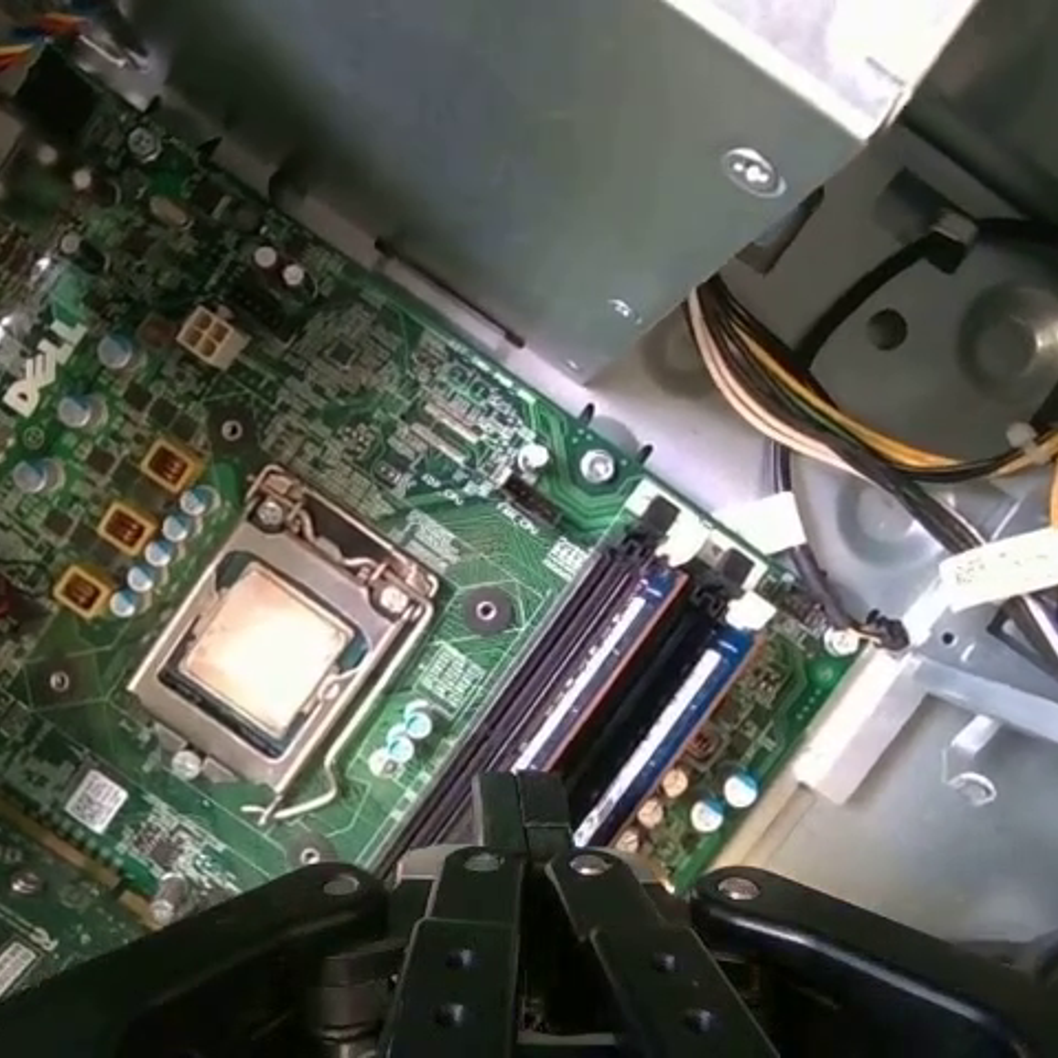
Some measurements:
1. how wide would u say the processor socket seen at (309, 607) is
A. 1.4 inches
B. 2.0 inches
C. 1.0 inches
B
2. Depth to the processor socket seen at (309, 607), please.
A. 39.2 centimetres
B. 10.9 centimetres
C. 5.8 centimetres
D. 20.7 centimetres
D
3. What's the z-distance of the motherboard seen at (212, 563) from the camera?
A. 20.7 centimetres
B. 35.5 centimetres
A
